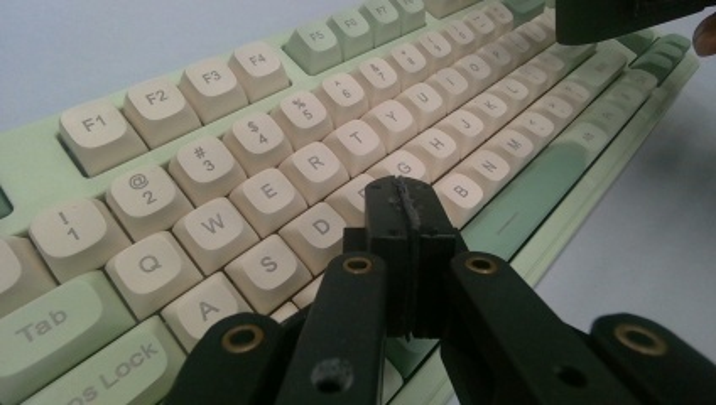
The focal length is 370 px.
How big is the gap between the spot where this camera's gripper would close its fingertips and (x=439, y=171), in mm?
33

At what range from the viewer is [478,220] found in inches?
4.94

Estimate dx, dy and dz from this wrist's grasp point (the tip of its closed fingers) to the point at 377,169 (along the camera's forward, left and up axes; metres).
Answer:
(0.015, 0.003, 0.013)

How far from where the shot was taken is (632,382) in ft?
0.167

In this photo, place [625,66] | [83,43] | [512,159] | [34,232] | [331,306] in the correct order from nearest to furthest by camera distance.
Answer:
[331,306]
[34,232]
[512,159]
[83,43]
[625,66]

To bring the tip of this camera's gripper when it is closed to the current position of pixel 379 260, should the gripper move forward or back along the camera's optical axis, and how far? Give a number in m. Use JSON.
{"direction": "back", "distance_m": 0.037}

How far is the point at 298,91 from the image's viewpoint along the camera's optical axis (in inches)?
5.14

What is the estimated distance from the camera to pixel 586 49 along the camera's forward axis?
7.68 inches

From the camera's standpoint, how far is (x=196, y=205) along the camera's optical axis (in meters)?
0.108

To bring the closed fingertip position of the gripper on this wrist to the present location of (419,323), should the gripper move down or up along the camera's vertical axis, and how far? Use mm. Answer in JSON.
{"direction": "down", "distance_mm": 24}

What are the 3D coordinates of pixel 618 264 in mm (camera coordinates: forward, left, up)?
(160, -115, -27)

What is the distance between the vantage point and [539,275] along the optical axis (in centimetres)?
12.6

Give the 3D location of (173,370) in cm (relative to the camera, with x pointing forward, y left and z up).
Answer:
(8.4, 4.2, -3.9)

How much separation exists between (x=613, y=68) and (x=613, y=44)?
0.040 meters

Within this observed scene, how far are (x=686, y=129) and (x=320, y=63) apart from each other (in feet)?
0.763

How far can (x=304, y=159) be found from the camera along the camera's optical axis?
4.73 inches

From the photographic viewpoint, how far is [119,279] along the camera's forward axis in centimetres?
9.0

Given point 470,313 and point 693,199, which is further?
point 693,199

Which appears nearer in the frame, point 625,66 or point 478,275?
point 478,275

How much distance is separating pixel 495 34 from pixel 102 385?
208 millimetres

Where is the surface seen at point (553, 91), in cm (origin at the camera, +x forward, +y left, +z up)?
(17.3, -9.3, 5.3)

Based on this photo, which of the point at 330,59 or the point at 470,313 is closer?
the point at 470,313

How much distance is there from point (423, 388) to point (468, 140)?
0.090m

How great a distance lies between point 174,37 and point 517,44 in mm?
176

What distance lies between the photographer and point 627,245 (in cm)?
16.7

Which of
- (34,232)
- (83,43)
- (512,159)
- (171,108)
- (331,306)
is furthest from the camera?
(83,43)

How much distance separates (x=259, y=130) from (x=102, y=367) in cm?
7.6
